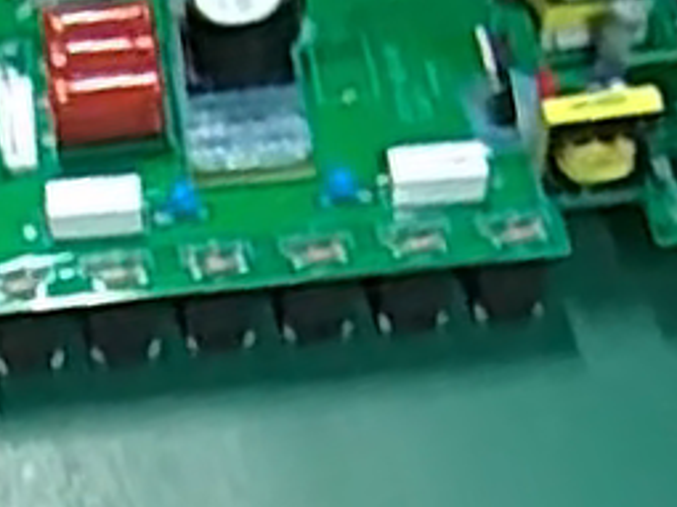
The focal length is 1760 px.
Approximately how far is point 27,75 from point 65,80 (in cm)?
2.4

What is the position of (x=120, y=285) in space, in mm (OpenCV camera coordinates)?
(-49, 7, 397)

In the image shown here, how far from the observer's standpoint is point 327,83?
434mm

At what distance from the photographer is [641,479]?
1.315 feet

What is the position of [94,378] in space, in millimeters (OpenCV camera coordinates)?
(-58, 29, 413)

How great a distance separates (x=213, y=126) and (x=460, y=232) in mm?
64

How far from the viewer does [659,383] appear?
418mm

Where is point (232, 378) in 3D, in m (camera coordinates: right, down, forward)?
(-0.025, 0.030, 0.418)

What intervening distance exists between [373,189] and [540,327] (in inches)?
2.11

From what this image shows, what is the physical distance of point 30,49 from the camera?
43.9cm

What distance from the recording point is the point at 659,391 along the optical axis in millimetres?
416

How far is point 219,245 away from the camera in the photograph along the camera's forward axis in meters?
0.40

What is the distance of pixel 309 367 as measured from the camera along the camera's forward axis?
0.42 meters

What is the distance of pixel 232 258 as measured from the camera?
15.73 inches

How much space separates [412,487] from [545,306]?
58 millimetres

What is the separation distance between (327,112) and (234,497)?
9.7 centimetres

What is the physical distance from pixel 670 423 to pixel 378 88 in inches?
4.16

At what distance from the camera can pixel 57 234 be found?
0.40m
